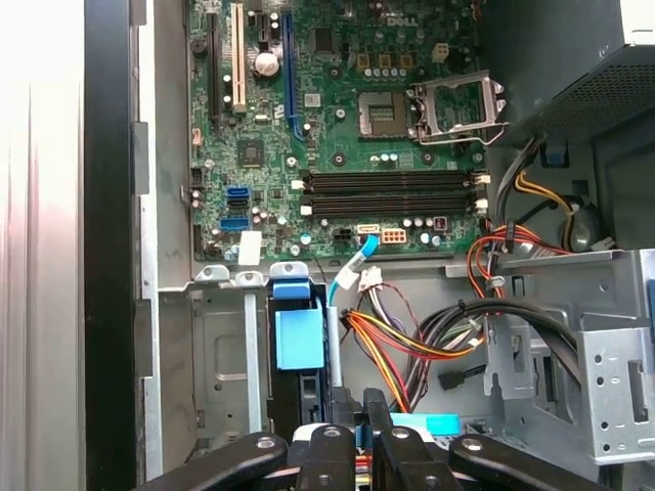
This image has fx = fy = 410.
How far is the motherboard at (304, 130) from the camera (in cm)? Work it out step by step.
True size ≈ 22.4 cm
Opposite edges: (191, 131), (465, 129)
Size in the image = sqrt((465 - 191)^2 + (131 - 129)^2) = 274 px
Distance from the camera = focal length * true size / size in the image = 410 * 22.4 / 274 = 33.5 cm
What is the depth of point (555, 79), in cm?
26.5
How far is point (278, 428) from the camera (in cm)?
18.4
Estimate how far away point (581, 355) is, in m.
0.191
